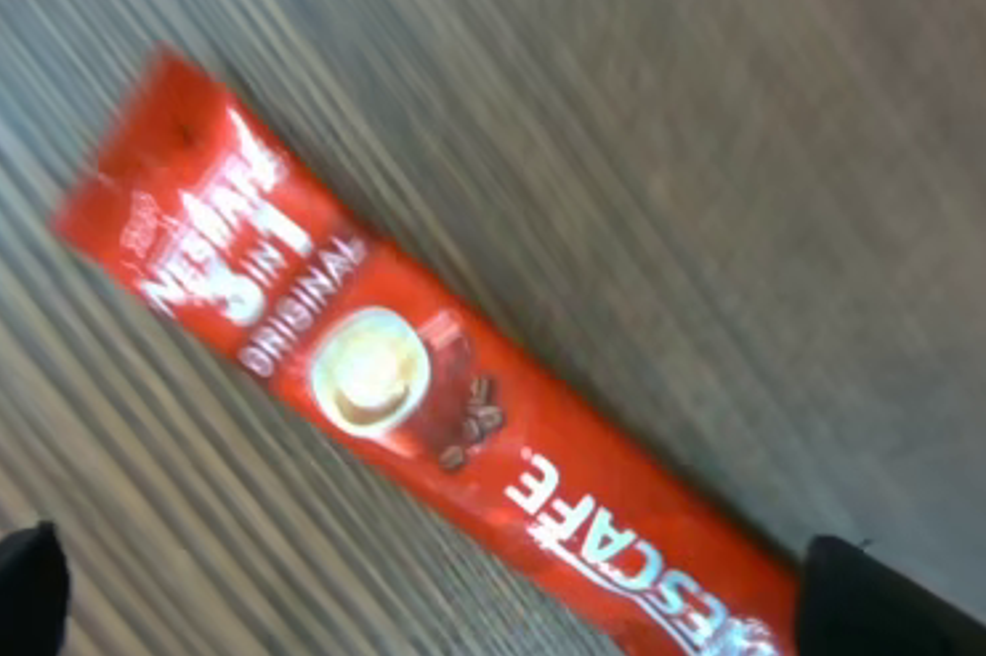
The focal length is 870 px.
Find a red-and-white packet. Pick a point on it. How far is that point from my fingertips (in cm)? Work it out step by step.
Where the fingertips would meet: at (429, 576), depth ≈ 9.5 cm
Red-and-white packet: at (200, 211), depth ≈ 12.6 cm
Ahead = object depth − fingertip depth = 12.6 − 9.5 = 3.1 cm
Right of the fingertips ≈ -3.3 cm
Down from the fingertips ≈ -4.2 cm
Straight-line distance = √(ahead² + right² + down²) = √(3.1² + (-3.3)² + (-4.2)²) = 6.2 cm
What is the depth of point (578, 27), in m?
0.126
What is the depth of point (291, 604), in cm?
14.6
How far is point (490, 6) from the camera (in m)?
0.127
